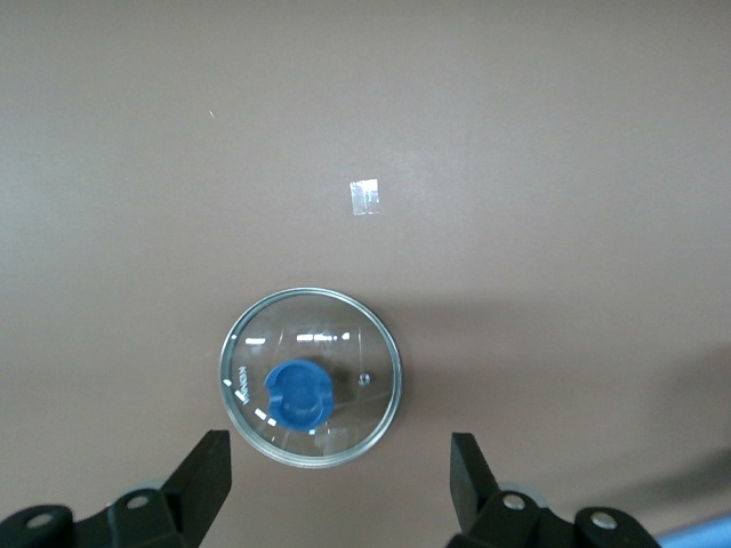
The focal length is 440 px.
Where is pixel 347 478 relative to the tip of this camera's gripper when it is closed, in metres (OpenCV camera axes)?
(-0.010, 0.130, 0.260)

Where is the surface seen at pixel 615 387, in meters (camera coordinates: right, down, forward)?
(0.222, 0.098, 0.397)

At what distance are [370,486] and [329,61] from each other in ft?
1.292

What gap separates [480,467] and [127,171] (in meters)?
0.411

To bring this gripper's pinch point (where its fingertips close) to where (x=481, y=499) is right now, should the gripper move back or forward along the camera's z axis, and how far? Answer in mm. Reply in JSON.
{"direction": "back", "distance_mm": 51}

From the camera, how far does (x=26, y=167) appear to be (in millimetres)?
414

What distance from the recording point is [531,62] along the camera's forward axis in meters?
0.374

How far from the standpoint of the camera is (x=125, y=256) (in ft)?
1.367

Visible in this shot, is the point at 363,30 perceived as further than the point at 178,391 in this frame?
No

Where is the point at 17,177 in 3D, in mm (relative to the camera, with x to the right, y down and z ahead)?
(-333, -96, 416)

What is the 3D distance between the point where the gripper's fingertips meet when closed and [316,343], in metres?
0.250

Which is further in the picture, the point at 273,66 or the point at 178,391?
the point at 178,391

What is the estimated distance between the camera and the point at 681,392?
0.394m

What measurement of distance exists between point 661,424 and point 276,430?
355mm

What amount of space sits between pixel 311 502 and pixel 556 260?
32.5cm

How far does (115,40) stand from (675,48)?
0.485 meters

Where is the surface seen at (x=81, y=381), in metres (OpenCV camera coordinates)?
(-0.284, 0.102, 0.433)

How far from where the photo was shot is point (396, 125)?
0.387m

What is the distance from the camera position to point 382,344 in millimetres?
407

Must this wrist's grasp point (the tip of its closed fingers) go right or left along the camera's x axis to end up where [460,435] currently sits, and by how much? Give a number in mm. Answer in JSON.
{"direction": "right", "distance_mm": 41}

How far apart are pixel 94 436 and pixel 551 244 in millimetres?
476

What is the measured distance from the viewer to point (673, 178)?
14.79 inches

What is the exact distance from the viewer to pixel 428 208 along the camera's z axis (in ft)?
1.288

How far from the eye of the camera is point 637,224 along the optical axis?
38.2cm
